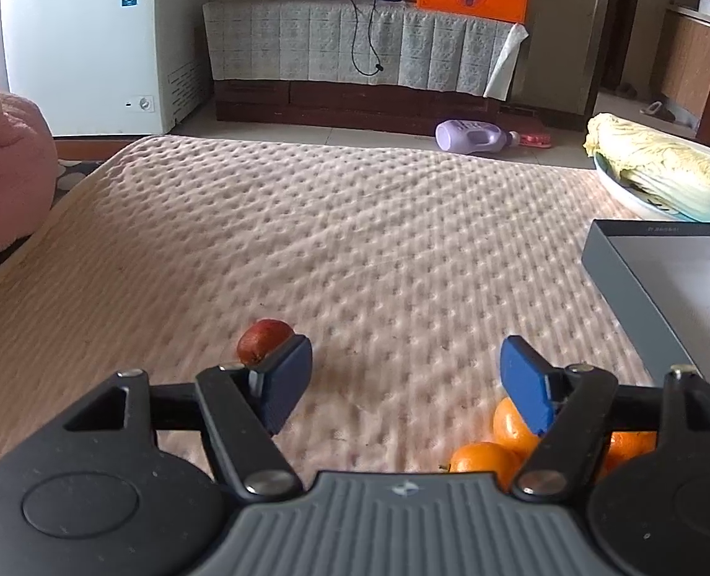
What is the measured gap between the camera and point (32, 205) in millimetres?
315

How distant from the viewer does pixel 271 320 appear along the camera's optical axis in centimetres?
25.8

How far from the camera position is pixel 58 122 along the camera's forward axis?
60.78 inches

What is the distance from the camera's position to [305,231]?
1.232ft

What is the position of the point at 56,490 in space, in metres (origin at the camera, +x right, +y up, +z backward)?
(-0.046, -0.032, -0.054)

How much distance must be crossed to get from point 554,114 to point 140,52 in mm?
1804

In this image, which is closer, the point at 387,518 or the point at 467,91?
the point at 387,518

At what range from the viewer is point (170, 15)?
138.9 centimetres

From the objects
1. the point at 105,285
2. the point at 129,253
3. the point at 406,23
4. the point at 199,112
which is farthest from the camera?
the point at 199,112

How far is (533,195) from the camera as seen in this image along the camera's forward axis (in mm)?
438

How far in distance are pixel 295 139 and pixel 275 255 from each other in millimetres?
1407

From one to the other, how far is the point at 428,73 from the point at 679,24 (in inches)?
92.52

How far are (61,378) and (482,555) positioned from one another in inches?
10.80

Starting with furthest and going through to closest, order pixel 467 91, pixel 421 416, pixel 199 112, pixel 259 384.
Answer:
1. pixel 199 112
2. pixel 467 91
3. pixel 421 416
4. pixel 259 384

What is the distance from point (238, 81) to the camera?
1.647 m

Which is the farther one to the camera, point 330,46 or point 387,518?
point 330,46

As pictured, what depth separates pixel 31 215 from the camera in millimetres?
315

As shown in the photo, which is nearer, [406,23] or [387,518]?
[387,518]

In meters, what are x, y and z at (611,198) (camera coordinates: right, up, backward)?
(0.279, 0.093, -0.444)

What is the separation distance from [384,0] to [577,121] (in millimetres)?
1085

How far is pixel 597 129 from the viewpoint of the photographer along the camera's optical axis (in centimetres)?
45.9

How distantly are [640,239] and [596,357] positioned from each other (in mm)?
137

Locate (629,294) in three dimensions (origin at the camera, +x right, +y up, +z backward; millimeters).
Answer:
(188, -9, -279)
